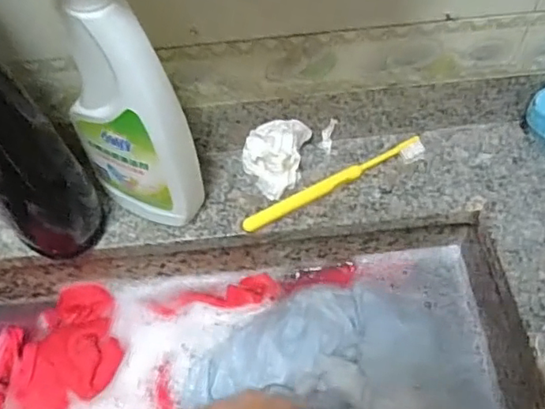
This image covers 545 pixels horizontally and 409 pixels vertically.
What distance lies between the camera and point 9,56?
40.3cm

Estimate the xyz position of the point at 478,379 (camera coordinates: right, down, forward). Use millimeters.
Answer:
(177, 151, 489)

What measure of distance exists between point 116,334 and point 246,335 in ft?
0.382

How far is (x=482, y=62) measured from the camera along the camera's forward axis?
1.530 feet

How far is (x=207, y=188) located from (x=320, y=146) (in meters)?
0.110

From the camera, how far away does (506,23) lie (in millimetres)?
433

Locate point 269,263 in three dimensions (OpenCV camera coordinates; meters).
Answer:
(-0.003, 0.056, 0.541)

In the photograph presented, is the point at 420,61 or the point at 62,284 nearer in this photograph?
the point at 420,61

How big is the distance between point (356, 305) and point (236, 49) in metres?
0.251

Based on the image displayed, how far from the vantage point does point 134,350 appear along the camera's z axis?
0.507 m

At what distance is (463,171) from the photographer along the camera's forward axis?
501 mm

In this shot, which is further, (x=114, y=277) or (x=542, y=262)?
(x=114, y=277)

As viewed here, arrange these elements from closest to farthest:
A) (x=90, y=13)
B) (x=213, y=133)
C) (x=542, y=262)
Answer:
(x=90, y=13) → (x=542, y=262) → (x=213, y=133)

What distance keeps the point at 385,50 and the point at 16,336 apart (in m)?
0.408

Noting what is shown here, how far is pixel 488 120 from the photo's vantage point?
527 millimetres

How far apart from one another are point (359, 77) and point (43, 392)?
0.374 meters

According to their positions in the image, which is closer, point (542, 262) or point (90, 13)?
point (90, 13)

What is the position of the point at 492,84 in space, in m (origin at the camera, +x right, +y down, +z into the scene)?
(0.188, -0.103, 0.487)

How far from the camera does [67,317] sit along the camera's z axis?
528mm

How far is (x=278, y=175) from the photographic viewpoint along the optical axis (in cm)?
48.6

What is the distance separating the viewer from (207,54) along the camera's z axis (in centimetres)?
42.8

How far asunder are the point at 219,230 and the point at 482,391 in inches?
10.31

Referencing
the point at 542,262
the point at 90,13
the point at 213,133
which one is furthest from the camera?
the point at 213,133
